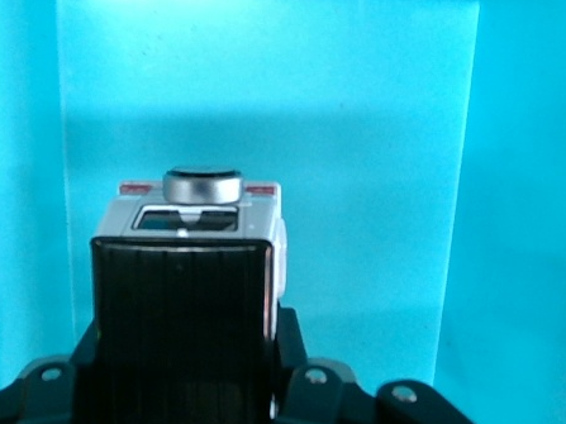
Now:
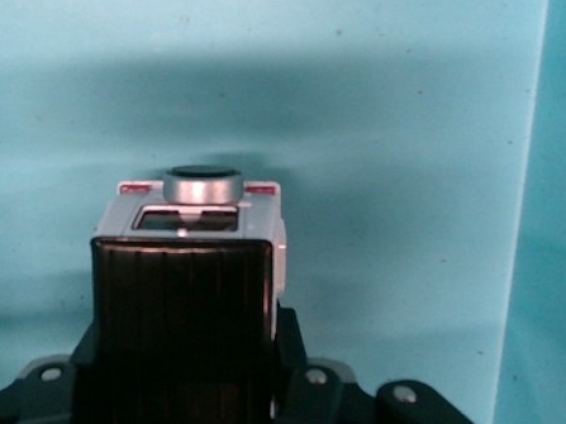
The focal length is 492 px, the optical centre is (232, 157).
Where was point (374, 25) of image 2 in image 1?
[360, 95]
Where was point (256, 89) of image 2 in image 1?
[282, 131]
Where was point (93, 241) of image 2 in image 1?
on the gripper
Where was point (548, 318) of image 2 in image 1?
[469, 295]
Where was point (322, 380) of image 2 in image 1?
on the gripper
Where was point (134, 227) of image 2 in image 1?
moved
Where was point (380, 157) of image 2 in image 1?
[360, 181]
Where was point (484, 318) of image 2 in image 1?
[428, 300]
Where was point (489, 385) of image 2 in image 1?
[432, 351]
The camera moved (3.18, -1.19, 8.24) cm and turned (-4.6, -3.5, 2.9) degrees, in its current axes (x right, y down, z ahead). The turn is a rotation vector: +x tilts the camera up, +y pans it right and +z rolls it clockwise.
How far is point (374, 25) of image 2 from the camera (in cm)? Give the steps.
Same point in image 1: (360, 95)
Lens distortion: small
Corrected for the turn = (360, 95) rotated by (4.6, 3.5, -2.9) degrees = (390, 45)
Shift in y = 45 − 25 = 20 px
Pixels from centre = 45 − 157 = -112 px
Depth = (focal length × move down − pixels from centre × move ahead) / shift = (492 × (-1.19) − (-112) × 8.24) / 20 = (-585.48 − (-922.88)) / 20 = 337.4 / 20 = 16.9 cm
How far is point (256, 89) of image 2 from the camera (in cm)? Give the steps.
Same point in image 1: (282, 131)
Lens distortion: small
Corrected for the turn = (282, 131) rotated by (4.6, 3.5, -2.9) degrees = (311, 87)
Shift in x = 311 − 256 = 55 px
Pixels from centre = 311 − 232 = 79 px
Depth = (focal length × move right − pixels from centre × move ahead) / shift = (492 × 3.18 − 79 × 8.24) / 55 = (1564.56 − 650.96) / 55 = 913.6 / 55 = 16.6 cm
